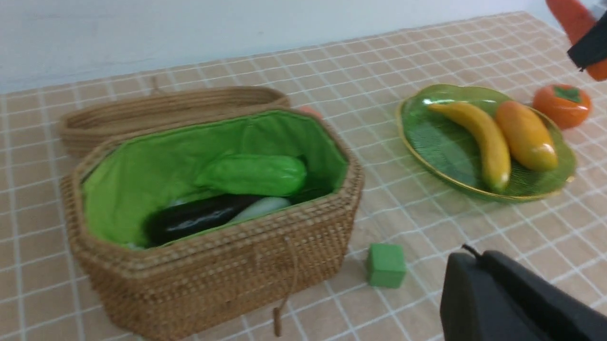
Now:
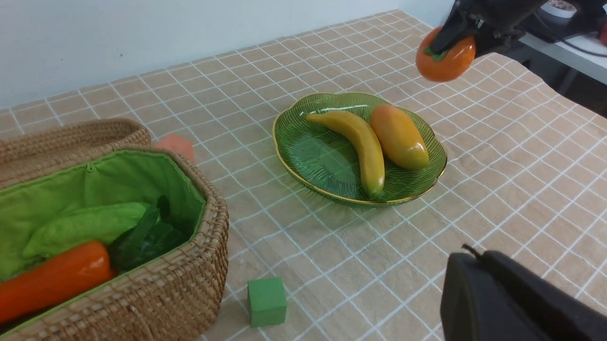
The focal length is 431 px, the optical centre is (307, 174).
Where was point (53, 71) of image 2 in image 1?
[205, 41]
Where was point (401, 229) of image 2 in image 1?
[521, 228]
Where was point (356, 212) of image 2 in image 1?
[474, 204]
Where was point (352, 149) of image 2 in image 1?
[473, 143]
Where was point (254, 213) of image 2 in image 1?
[374, 187]
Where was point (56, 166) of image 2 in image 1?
[225, 115]
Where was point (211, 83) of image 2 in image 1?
[338, 66]
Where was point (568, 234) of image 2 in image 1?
out of view
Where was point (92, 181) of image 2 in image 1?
[249, 133]
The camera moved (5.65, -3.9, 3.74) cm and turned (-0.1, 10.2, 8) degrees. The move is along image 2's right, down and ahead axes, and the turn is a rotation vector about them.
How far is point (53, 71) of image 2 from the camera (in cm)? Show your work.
Same point in image 1: (205, 41)
Lens distortion: small
With the camera's turn undone = (205, 41) rotated by (0.1, -10.2, -8) degrees = (100, 54)
Disparity in x = 100 - 53 = 47 px
Pixels from centre = 100 - 307 = -207 px
Depth = (focal length × move right - pixels from centre × move ahead) / disparity = (431 × 5.65 - (-207) × 3.74) / 47 = (2435.15 - (-774.18)) / 47 = 3209.33 / 47 = 68.3 cm
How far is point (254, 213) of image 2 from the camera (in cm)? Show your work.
Same point in image 1: (374, 187)
Lens distortion: small
With the camera's turn undone = (374, 187) rotated by (0.1, -10.2, -8) degrees = (298, 182)
Disparity in x = 298 - 254 = 44 px
Pixels from centre = 298 - 307 = -9 px
Depth = (focal length × move right - pixels from centre × move ahead) / disparity = (431 × 5.65 - (-9) × 3.74) / 44 = (2435.15 - (-33.66)) / 44 = 2468.81 / 44 = 56.1 cm
